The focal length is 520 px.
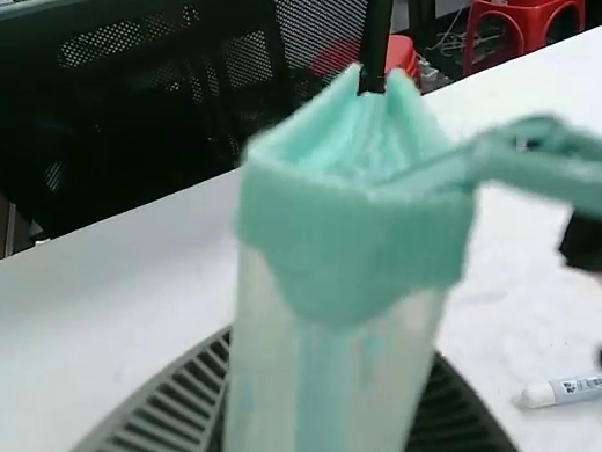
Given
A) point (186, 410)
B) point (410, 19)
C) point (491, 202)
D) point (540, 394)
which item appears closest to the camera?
point (186, 410)

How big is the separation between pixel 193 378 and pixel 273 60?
0.484 metres

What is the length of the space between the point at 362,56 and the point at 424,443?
54.8 centimetres

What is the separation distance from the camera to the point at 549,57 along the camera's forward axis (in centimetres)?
60.0

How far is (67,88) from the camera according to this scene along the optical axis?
1.749 feet

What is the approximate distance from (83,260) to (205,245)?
0.117 meters

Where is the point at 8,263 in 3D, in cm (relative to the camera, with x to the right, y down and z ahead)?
(-28.1, 3.6, 50.2)

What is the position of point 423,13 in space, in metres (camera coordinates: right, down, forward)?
(0.518, -0.902, 2.236)

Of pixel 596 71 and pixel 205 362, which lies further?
pixel 596 71

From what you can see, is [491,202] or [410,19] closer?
[491,202]

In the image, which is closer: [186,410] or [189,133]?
[186,410]

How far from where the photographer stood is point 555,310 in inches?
13.25

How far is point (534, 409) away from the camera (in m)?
0.290

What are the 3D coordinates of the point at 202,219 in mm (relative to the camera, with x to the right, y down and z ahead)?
(-94, -6, 494)

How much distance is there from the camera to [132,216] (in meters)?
0.522

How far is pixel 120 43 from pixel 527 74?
0.428 m

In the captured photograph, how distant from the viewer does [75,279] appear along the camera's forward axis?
464 mm

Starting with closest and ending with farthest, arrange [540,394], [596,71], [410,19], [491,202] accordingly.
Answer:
[540,394], [491,202], [596,71], [410,19]

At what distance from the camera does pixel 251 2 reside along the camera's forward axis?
1.680 ft

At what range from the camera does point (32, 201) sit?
670 mm

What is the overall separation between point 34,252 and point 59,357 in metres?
0.155

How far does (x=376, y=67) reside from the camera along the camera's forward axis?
2.017ft
